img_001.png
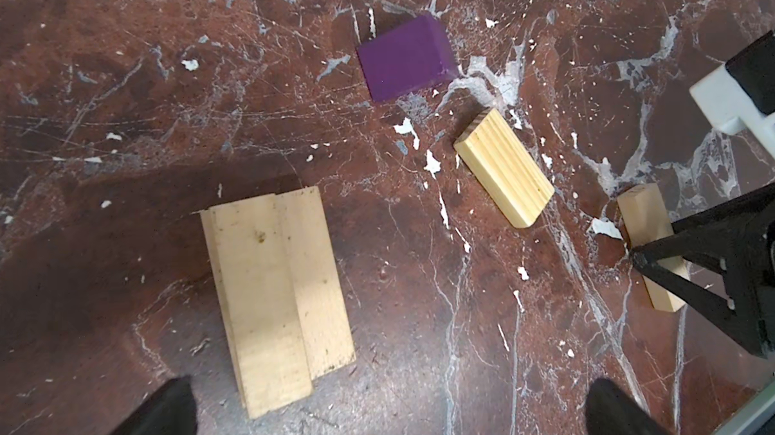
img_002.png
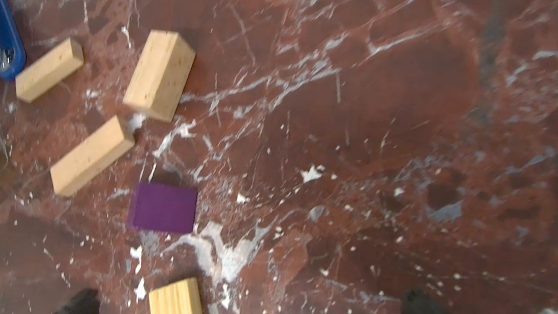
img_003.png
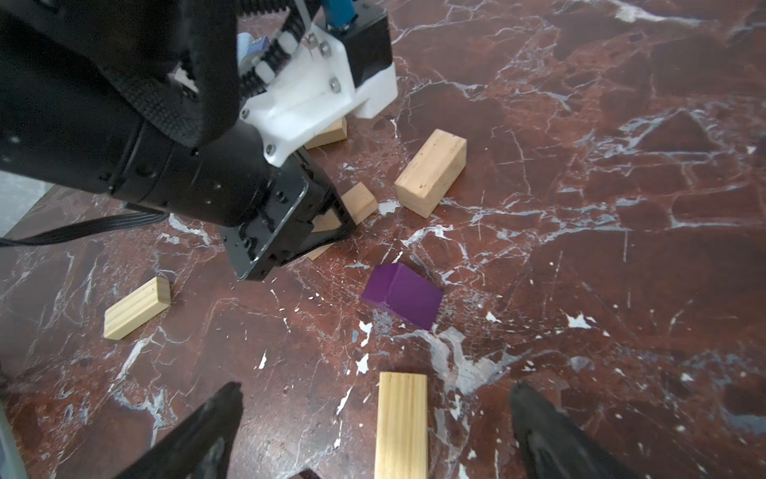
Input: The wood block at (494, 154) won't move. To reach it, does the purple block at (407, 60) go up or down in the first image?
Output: Down
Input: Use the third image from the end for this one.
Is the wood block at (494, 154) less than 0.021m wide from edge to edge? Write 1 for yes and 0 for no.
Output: 0
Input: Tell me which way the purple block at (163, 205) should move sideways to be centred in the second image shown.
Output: Right
